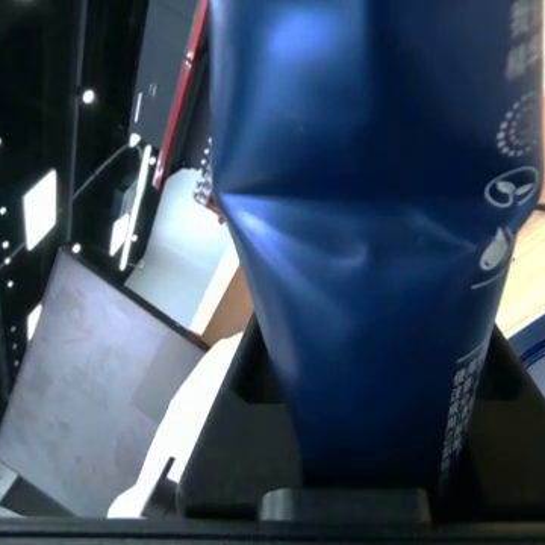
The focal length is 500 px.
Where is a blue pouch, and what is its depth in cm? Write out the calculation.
Location: (371, 227)
Opposite edges: (235, 243), (513, 243)
Size in pixels = 513 − 235 = 278 px
Actual size ≈ 3.1 cm
Distance from the camera = focal length × actual size ÷ size in pixels = 500 × 3.1 ÷ 278 = 5.6 cm
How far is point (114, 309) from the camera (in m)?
0.61
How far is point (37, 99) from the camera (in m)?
2.81
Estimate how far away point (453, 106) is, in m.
0.05
